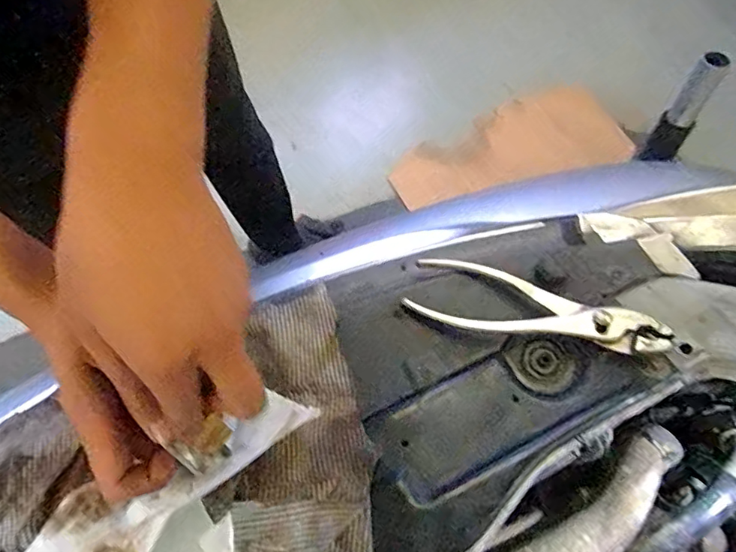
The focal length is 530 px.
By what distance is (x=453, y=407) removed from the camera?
386mm

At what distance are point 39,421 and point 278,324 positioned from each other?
0.668 ft

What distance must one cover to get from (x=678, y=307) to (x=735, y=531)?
0.28m

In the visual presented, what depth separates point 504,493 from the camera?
0.36 metres

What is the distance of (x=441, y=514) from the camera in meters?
0.34

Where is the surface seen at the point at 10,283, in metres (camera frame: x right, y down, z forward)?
(-0.218, 0.005, 0.325)

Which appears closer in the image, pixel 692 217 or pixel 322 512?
pixel 322 512

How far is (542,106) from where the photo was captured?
1.44 metres

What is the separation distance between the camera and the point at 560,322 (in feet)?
1.32

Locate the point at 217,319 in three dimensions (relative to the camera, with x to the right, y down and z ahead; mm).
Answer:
(-72, 21, 252)

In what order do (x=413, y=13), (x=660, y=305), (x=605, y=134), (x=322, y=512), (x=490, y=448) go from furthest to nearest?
(x=413, y=13) > (x=605, y=134) > (x=660, y=305) > (x=490, y=448) > (x=322, y=512)

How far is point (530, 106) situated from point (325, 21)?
0.76 metres

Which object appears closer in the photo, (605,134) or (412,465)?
(412,465)

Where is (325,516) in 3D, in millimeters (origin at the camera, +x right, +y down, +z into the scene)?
(-26, 150, 332)

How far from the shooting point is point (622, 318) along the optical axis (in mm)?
388

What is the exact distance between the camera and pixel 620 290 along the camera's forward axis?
426mm

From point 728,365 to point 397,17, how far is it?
163.0 cm

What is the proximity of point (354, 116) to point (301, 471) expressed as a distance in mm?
1311

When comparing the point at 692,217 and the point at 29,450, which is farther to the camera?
the point at 692,217

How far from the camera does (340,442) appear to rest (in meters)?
0.37

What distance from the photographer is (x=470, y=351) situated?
0.41 metres

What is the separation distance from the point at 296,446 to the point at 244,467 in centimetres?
3.8

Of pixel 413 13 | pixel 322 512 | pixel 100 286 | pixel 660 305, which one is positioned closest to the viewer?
pixel 100 286
